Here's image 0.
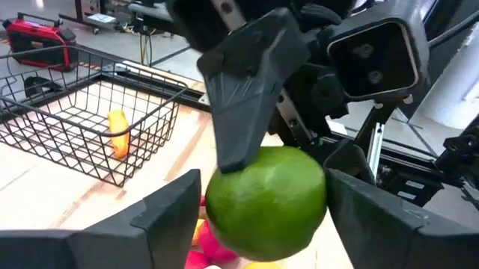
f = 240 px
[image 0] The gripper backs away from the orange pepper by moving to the right.
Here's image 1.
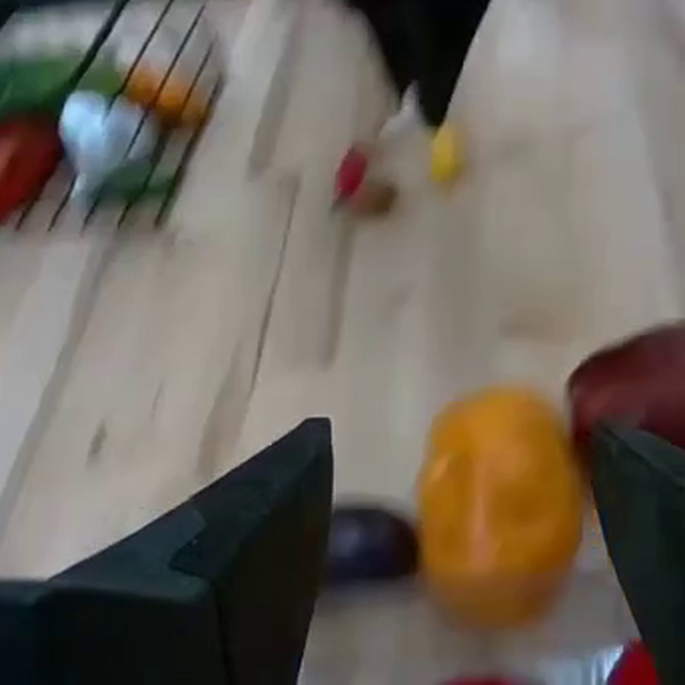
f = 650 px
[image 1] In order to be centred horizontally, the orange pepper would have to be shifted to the left.
